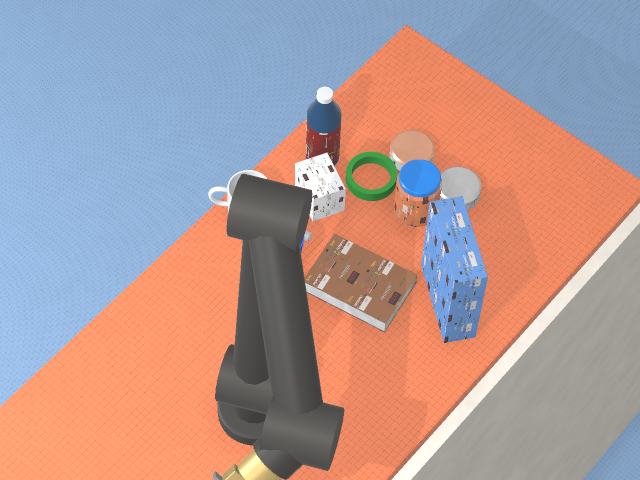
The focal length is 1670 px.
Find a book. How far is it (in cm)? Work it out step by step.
Location: (359, 282)
Endpoints: (316, 261), (402, 304)
Size in pixels = sqrt((402 - 316)^2 + (304 - 261)^2) = 96 px
True size ≈ 17.8 cm
Distance = focal length * true size / size in pixels = 1670 * 17.8 / 96 = 309.6 cm
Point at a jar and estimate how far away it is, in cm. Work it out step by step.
Location: (416, 191)
Endpoints: (414, 226), (421, 159)
Size in pixels = sqrt((421 - 414)^2 + (226 - 159)^2) = 67 px
True size ≈ 13.2 cm
Distance = focal length * true size / size in pixels = 1670 * 13.2 / 67 = 329.0 cm
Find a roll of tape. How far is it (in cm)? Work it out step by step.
Location: (371, 192)
Endpoints: (346, 176), (396, 176)
Size in pixels = 396 - 346 = 50 px
True size ≈ 9.5 cm
Distance = focal length * true size / size in pixels = 1670 * 9.5 / 50 = 317.3 cm
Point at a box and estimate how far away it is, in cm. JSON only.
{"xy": [453, 269], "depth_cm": 284.6}
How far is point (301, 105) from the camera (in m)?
4.19
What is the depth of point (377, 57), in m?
3.36
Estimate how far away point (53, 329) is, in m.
3.84
